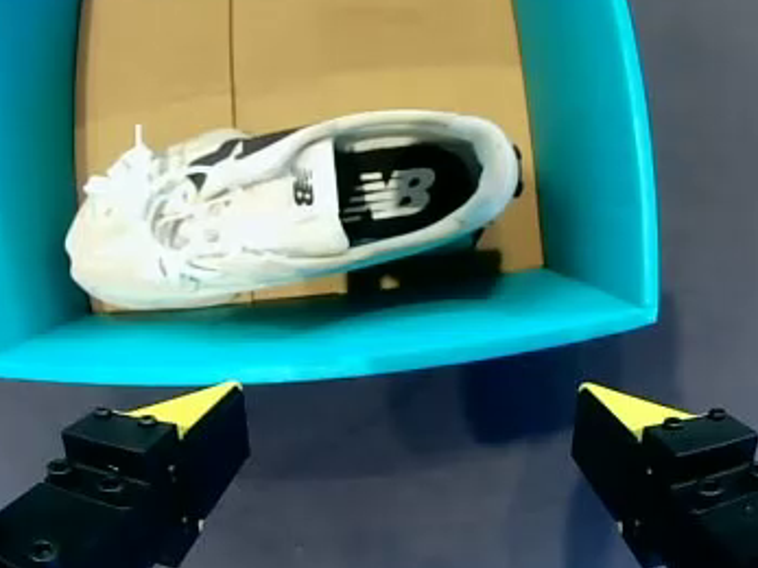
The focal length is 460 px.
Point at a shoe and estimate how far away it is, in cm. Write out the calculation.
Pixel: (204, 221)
Opposite edges: (285, 132), (300, 278)
Size in pixels = sqrt((300 - 285)^2 + (278 - 132)^2) = 147 px
Physical size ≈ 7.0 cm
Distance from the camera = focal length * physical size / size in pixels = 460 * 7.0 / 147 = 21.9 cm
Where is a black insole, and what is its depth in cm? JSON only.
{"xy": [398, 191], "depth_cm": 26.7}
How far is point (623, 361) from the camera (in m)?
0.339
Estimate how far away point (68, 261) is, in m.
0.279
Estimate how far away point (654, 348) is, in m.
0.341
